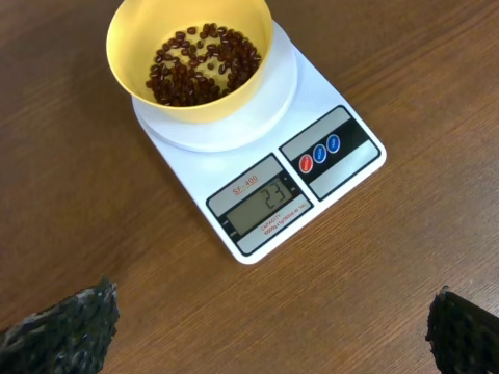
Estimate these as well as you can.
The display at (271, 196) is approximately 21 mm in width.
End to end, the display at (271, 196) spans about 51 mm.
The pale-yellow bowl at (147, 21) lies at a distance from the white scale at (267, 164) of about 148 mm.
